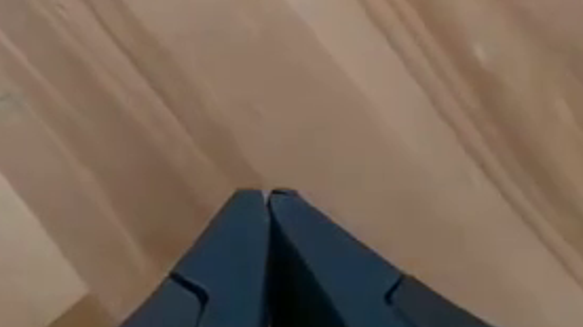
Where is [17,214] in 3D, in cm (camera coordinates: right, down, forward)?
(-7.0, 1.3, 17.0)

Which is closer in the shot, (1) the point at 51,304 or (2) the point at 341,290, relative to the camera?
(2) the point at 341,290

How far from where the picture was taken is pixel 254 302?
0.233ft

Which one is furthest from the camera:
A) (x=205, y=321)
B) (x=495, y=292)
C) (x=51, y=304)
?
(x=495, y=292)

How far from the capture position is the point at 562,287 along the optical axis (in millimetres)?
194

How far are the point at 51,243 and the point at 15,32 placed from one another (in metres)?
0.056

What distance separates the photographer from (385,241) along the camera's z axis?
0.187 meters

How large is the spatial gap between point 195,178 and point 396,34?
6.8cm

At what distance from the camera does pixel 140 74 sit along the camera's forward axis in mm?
179

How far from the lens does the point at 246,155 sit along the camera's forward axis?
0.182 m

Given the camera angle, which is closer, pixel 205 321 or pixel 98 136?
pixel 205 321

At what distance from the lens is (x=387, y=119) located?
19.0 centimetres

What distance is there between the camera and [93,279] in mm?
172

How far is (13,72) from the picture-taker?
0.566ft

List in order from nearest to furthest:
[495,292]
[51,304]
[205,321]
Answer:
1. [205,321]
2. [51,304]
3. [495,292]

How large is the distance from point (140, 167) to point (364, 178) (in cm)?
5.9

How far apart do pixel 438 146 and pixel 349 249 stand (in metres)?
0.112

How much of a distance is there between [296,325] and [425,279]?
108mm

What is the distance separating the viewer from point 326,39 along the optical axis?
7.42 inches

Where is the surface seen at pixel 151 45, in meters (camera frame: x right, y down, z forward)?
(-0.038, -0.032, 0.180)

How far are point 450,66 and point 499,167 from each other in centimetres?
3.0

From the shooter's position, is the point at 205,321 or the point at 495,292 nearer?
the point at 205,321

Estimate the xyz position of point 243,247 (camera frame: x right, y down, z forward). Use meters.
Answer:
(-0.006, 0.010, 0.084)
